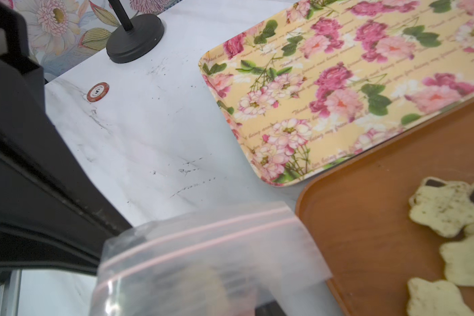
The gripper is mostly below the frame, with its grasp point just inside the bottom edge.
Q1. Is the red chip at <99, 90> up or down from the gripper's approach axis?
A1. Up

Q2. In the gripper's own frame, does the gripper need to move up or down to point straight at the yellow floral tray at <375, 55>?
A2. Up

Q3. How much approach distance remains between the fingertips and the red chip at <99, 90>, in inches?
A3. 12.8 in

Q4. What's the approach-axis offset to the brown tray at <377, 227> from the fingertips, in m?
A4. 0.066 m

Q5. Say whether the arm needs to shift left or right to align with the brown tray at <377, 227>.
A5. Right

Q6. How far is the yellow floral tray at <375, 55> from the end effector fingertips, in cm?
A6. 27.1 cm

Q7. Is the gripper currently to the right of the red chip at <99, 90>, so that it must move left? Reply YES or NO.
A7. YES

